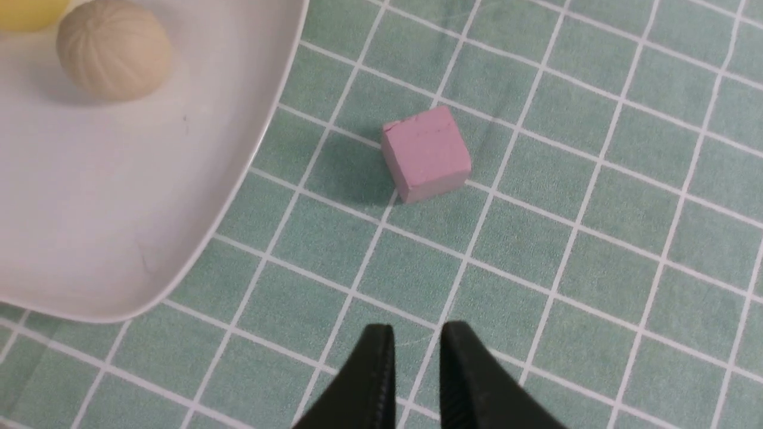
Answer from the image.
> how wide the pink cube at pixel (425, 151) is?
4.0 cm
